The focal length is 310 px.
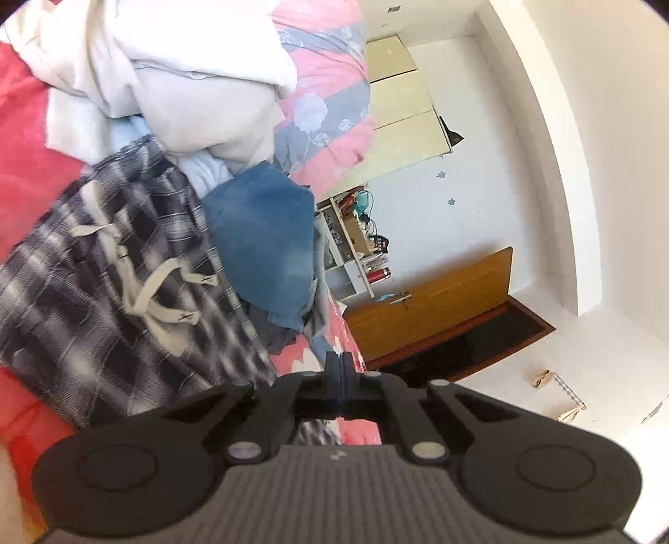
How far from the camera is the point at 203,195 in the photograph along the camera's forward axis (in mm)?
373

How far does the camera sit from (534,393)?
5.805 ft

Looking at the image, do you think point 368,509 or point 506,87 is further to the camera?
point 506,87

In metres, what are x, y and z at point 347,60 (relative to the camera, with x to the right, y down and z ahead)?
(0.033, -0.667, 0.746)

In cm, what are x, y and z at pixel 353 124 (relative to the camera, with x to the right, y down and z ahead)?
(5.3, -51.1, 89.1)

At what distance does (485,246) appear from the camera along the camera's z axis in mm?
2795

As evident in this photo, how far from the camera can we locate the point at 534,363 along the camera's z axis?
201.0 centimetres

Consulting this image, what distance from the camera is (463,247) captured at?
9.178ft

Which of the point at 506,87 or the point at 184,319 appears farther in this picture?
the point at 506,87

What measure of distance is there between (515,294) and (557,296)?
50.2 centimetres

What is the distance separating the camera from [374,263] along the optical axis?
8.252ft

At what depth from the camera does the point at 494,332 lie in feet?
8.847

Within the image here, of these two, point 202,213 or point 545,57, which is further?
point 545,57

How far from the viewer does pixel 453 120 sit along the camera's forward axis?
7.918 ft

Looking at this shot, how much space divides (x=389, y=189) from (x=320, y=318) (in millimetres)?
2199

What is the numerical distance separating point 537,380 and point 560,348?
44.3 cm

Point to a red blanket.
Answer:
(25,138)

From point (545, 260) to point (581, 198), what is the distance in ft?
3.526
